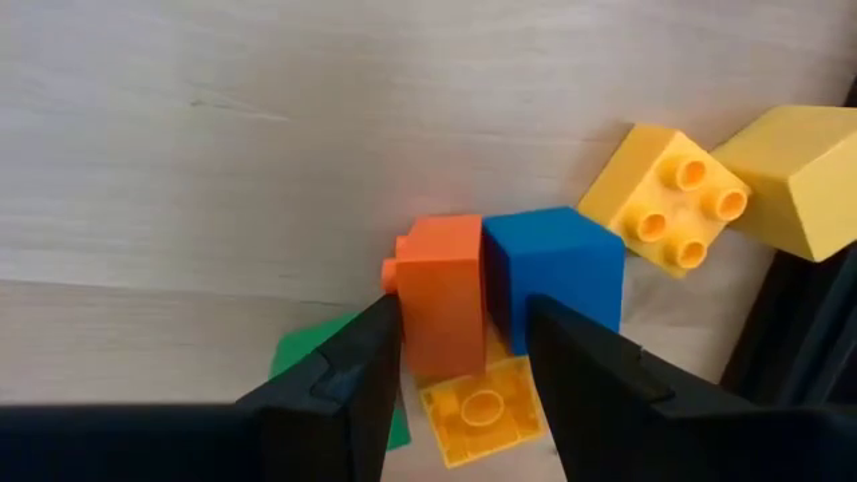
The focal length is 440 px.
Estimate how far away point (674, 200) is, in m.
0.116
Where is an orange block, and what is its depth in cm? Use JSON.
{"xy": [433, 273], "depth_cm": 10.0}
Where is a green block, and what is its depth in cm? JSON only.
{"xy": [299, 342], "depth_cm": 12.7}
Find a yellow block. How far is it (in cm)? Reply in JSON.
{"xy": [664, 196], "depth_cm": 11.5}
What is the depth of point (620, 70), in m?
0.121
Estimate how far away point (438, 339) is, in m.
0.107
